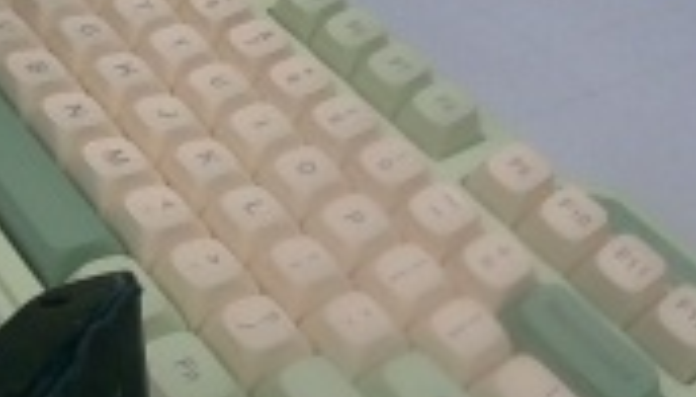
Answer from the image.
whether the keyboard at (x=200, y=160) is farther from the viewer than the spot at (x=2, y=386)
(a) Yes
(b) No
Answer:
a
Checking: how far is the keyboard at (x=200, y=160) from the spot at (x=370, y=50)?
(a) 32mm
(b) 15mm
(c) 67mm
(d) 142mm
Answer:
c
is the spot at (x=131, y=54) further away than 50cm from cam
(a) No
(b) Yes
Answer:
a
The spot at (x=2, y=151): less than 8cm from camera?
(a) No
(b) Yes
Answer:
a
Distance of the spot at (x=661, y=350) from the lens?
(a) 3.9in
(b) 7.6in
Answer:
b
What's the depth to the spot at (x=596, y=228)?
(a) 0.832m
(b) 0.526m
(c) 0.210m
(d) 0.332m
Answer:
c
